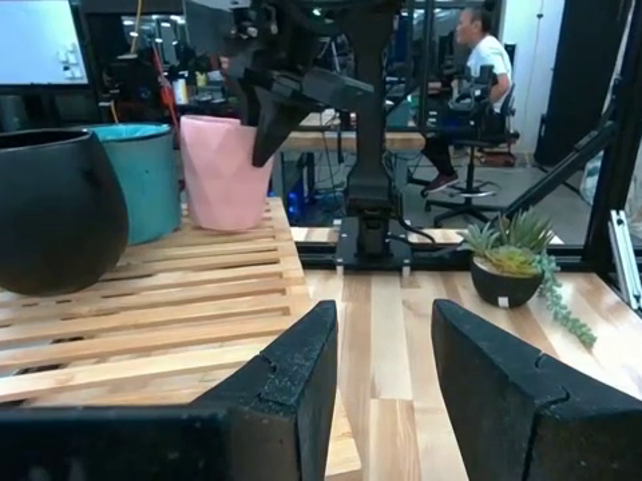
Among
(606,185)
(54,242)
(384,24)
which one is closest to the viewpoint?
(54,242)

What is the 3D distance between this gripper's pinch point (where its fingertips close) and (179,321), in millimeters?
217

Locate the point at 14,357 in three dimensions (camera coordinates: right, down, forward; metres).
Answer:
(-0.179, 0.068, 0.260)

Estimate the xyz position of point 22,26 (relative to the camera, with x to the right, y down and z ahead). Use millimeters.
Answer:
(-2864, -2061, 4296)

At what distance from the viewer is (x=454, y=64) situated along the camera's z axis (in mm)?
3198

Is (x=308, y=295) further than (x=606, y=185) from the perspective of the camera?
No

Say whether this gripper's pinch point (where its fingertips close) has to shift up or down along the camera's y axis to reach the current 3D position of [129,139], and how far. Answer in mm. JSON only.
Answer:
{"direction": "up", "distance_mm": 104}

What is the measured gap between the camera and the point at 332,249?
79.6 centimetres

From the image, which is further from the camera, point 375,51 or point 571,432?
point 375,51

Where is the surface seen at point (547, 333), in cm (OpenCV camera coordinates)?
(30.2, 12.4, 55.5)

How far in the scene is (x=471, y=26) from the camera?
2.823 m

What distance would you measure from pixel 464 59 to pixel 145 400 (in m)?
3.245

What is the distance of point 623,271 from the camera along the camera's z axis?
648 mm

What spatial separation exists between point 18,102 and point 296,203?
11.345 ft

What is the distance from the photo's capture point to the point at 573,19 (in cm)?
409.6

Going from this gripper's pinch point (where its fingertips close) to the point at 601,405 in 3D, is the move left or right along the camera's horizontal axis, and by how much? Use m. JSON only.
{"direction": "right", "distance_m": 0.021}

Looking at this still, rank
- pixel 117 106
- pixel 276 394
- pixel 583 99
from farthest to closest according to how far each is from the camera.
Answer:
pixel 117 106
pixel 583 99
pixel 276 394

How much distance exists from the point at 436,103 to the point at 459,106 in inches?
12.98

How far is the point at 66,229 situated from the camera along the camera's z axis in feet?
0.961

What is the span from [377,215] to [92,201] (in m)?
0.466

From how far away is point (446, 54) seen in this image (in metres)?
3.255

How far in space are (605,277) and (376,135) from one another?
459 millimetres

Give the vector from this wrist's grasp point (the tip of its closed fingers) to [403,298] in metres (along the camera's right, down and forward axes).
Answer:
(0.109, 0.068, 0.542)

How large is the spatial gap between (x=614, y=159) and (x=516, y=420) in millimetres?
728

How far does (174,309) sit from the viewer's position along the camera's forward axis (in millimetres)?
303

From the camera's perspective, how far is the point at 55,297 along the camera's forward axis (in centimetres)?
32.6
